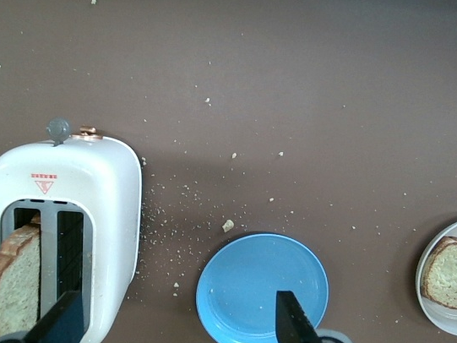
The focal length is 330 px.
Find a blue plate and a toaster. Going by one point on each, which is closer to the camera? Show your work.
Blue plate: at (241, 280), depth ≈ 50.0 cm
Toaster: at (78, 179), depth ≈ 30.9 cm
Depths: 30.9 < 50.0
Closer to the camera: toaster
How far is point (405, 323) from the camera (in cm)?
52.9
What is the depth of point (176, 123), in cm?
46.4
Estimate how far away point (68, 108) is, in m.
0.454
